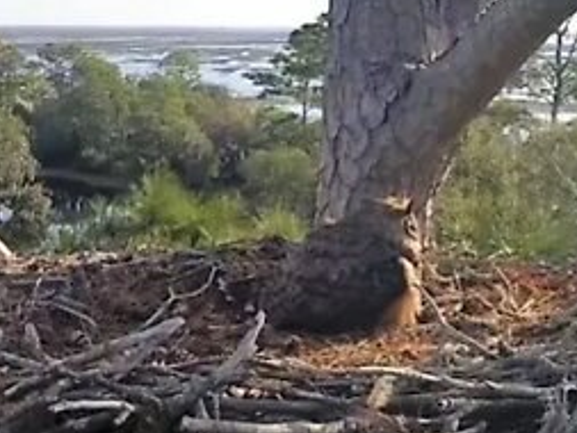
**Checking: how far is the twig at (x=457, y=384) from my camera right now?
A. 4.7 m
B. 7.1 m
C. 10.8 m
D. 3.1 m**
A

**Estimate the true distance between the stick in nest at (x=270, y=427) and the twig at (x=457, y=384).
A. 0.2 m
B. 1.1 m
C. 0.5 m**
C

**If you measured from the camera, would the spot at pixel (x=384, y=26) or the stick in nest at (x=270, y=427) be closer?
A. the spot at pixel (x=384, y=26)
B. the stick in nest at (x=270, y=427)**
B

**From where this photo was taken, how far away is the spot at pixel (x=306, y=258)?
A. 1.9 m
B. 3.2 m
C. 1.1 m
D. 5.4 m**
D

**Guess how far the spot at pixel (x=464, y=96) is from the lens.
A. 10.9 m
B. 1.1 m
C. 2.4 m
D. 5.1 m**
D

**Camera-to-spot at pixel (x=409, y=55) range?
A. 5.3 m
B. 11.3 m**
A

